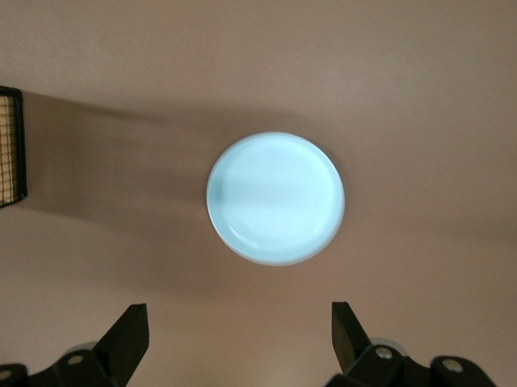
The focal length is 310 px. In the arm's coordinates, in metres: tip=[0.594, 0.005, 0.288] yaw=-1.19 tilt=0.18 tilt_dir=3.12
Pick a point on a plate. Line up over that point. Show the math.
Plate: at (275, 198)
Spot straight below the gripper: (264, 181)
Gap right in the picture ≈ 0.015 m
Gap up in the picture ≈ -0.023 m
Picture right, in the arm's axes = (cos(yaw), sin(yaw)) = (cos(-1.19), sin(-1.19)) = (0.372, -0.928)
Picture up, in the arm's axes = (-sin(yaw), cos(yaw)) = (0.928, 0.372)
Move = gap right × picture right + gap up × picture up = 0.015 × (0.372, -0.928) + (-0.023) × (0.928, 0.372) = (-0.016, -0.022) m
Target = tip + move = (0.594, 0.005) + (-0.016, -0.022) = (0.578, -0.017) m
Distance to move = √((-0.016)² + (-0.022)²) = 0.027 m
Lined up before the move (within 0.02 m)? 0.027 ≥ 0.02, so no
